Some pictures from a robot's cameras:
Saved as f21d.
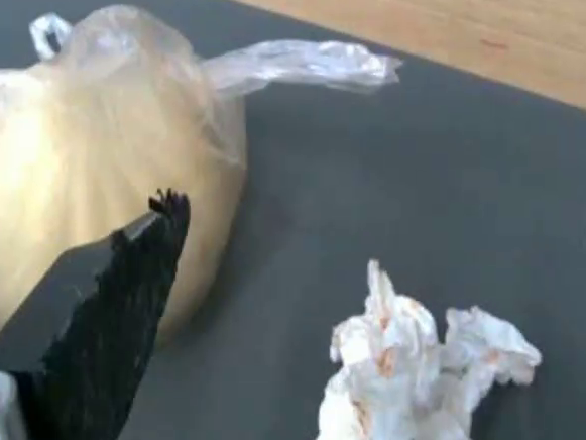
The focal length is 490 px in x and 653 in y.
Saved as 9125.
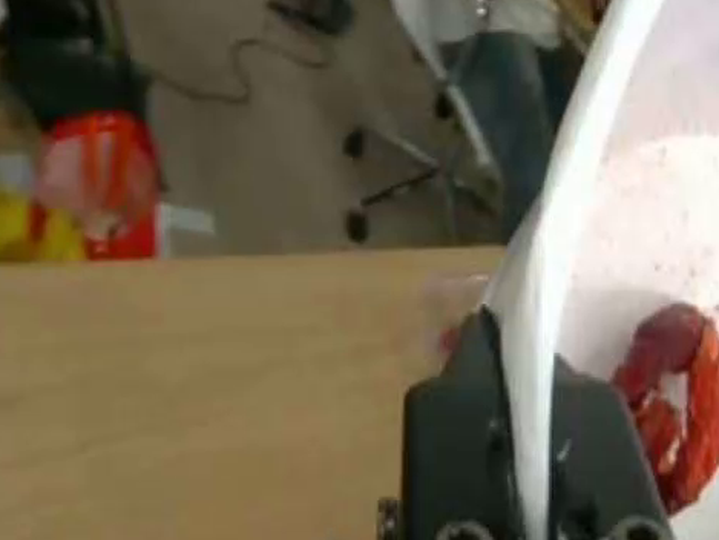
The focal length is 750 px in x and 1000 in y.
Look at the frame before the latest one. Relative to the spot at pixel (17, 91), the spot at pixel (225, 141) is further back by 1 inch.
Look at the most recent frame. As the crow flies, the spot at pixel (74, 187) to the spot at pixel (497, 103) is 40 inches.
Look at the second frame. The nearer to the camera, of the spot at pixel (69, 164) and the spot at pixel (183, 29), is the spot at pixel (69, 164).
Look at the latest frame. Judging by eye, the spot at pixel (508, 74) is 75 inches from the camera.
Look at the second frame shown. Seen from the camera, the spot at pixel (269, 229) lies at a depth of 85 inches.
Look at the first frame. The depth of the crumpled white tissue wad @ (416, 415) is 4 inches.
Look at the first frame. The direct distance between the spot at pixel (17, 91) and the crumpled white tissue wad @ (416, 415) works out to 5 inches.
